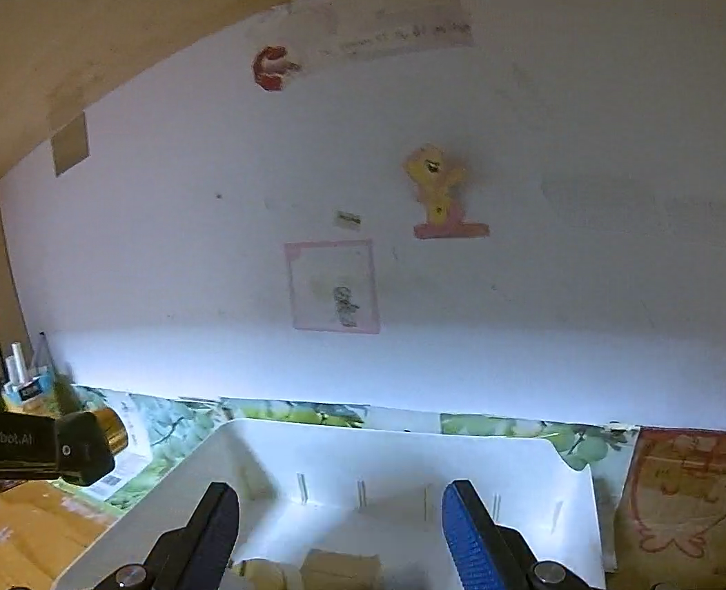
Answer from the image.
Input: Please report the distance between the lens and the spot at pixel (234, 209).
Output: approximately 33.8 cm
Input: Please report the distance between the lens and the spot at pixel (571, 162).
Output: approximately 24.1 cm
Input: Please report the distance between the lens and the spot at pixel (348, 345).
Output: approximately 33.1 cm
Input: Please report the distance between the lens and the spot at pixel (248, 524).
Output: approximately 33.8 cm
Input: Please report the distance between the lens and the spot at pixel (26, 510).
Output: approximately 36.0 cm
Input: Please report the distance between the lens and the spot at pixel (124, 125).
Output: approximately 35.9 cm
